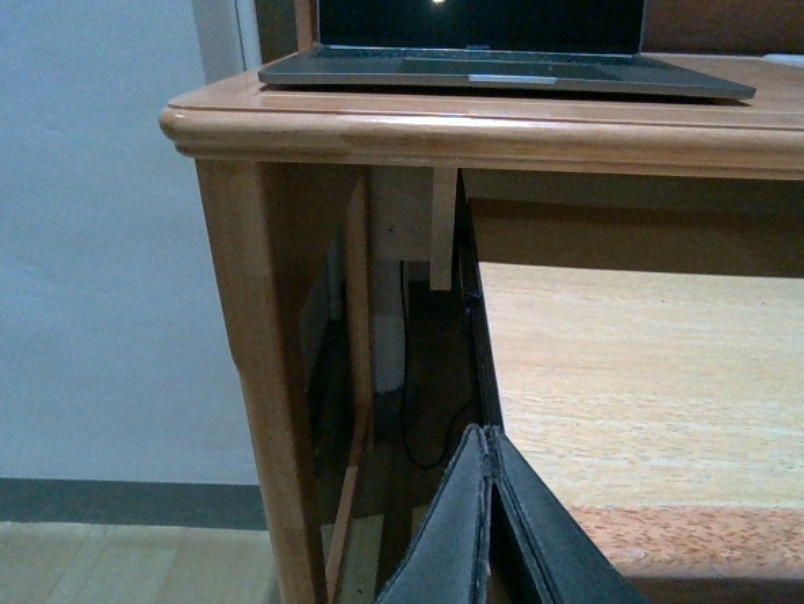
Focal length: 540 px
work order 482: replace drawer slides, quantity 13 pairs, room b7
Operator: how much left or right till im lined up with the desk leg at column 259, row 381
Give it in millimetres. Use signs: + is left.
Robot: 128
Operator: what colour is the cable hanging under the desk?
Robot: the cable is black.
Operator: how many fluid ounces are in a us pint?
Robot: 16 fluid ounces
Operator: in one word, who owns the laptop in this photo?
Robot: unknown
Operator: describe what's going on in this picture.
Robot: this is a low view of a wooden desk standing near a pale wall, with an open laptop sitting on top. under the desk there's a dark gap with a thin cable hanging down and a light wood panel to the right. the pointed tips of a dark gripper poke in from the bottom.
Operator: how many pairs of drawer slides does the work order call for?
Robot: it calls for 13 pairs of drawer slides.
Operator: How far does the hand have to reach forward to get level with the desk leg at column 259, row 381 (millimetres)?
Robot: 228
